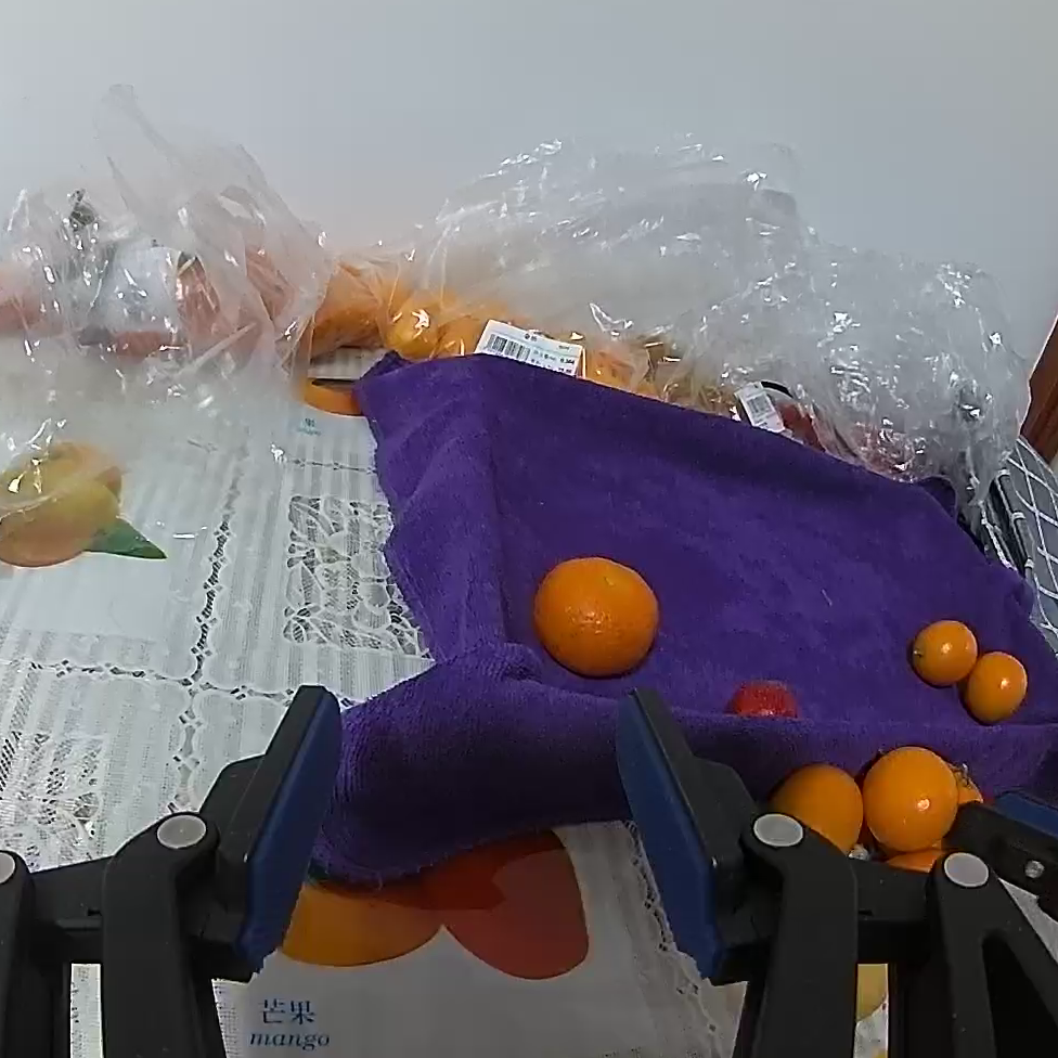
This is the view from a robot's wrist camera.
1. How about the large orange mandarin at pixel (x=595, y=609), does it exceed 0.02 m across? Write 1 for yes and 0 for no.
1
